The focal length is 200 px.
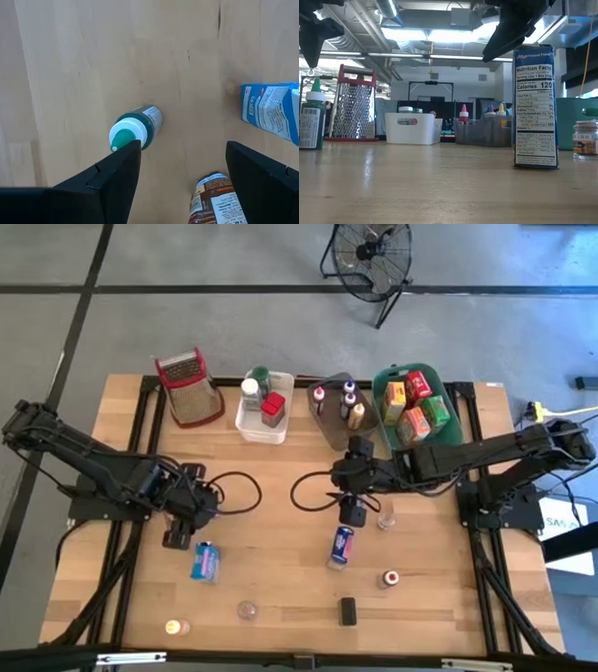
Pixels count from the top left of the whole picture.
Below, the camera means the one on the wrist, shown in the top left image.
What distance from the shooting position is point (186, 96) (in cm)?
23.5

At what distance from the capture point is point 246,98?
7.56 inches

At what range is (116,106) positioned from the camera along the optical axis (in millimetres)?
250

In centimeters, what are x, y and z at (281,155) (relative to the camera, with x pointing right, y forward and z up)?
(15.6, 22.5, -5.2)

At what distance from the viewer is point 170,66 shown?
0.766 feet

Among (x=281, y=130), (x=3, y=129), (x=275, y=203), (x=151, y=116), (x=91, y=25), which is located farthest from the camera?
(x=3, y=129)

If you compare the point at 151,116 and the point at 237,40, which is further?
the point at 237,40

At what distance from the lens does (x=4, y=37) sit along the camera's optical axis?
10.29 inches

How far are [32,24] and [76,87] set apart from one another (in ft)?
0.30

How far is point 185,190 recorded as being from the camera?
0.815ft

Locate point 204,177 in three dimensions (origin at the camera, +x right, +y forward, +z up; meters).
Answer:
(0.067, 0.240, -0.080)

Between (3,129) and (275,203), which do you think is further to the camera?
(3,129)

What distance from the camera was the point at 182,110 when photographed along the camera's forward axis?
237mm

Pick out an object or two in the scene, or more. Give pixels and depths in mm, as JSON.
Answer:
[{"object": "green-capped bottle", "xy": [134, 127], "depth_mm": 151}, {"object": "brown jar", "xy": [215, 199], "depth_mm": 193}]

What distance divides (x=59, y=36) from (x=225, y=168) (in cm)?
25.6

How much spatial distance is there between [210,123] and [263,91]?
0.09 m

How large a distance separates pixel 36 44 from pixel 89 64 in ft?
0.23

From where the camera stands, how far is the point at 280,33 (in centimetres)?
21.0
